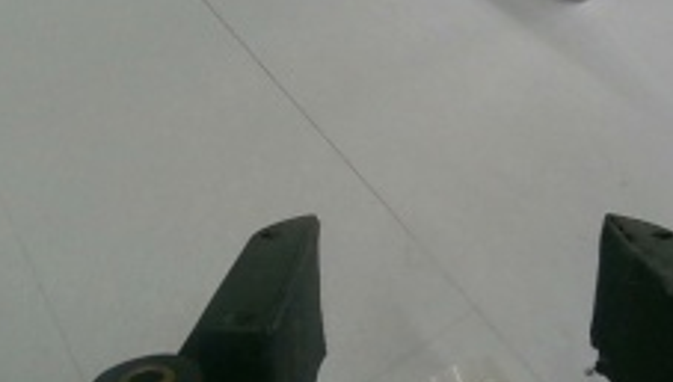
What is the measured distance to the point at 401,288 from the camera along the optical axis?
17.1 cm

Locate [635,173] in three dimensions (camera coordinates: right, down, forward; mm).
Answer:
(89, -5, 184)

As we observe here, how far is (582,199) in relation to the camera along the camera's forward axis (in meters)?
0.181

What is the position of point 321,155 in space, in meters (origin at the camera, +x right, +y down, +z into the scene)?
(-0.004, -0.011, 0.202)

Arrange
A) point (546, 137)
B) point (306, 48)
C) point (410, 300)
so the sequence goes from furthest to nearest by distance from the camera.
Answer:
point (306, 48) > point (546, 137) > point (410, 300)

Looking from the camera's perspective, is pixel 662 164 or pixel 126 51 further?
pixel 126 51

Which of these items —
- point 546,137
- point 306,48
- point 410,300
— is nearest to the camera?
point 410,300

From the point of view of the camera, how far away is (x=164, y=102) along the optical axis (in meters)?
0.224

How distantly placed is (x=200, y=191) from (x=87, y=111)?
55 mm

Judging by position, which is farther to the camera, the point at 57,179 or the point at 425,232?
the point at 57,179

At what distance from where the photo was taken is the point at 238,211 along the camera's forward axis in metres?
0.194

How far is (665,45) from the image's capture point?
0.701ft

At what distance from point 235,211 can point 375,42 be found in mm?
81

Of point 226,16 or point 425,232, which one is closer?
point 425,232

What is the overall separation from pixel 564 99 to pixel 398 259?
3.13 inches

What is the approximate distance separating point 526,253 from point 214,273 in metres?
0.086

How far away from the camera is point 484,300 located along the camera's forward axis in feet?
0.545

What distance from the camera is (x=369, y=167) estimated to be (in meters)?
0.197

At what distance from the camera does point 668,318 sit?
75mm

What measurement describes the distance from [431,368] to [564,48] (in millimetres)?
124

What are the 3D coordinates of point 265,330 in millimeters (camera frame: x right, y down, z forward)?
(-8, 16, 72)

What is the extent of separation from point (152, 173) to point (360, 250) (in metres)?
0.072

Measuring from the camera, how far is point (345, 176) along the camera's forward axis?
196mm
